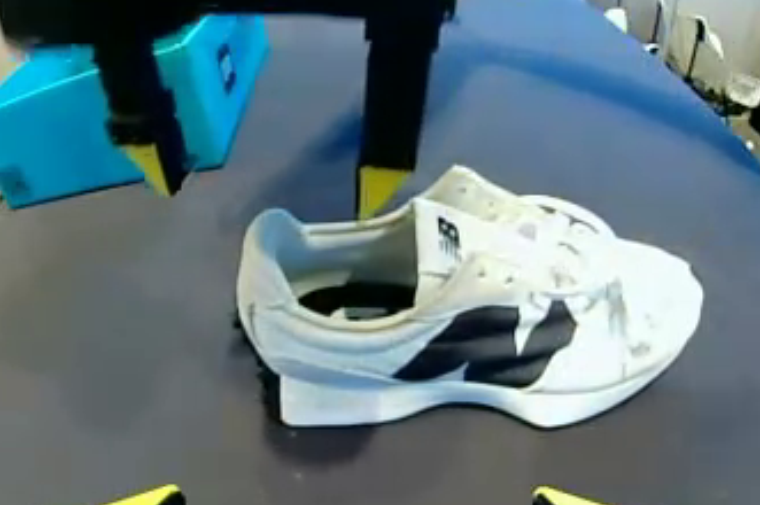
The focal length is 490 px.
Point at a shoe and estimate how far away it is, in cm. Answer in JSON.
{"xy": [485, 294], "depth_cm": 21.9}
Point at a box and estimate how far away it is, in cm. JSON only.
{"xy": [35, 129], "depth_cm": 40.5}
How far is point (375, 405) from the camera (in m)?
0.271
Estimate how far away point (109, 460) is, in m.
0.279
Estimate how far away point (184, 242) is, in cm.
40.3
